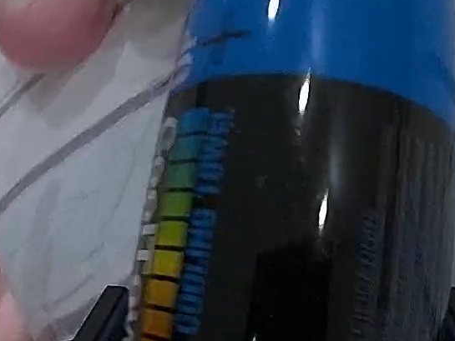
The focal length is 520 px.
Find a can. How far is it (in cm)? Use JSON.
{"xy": [290, 285], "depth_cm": 7.9}
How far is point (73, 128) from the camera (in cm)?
20.5
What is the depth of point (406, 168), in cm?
8.8
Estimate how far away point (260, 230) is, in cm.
8.2
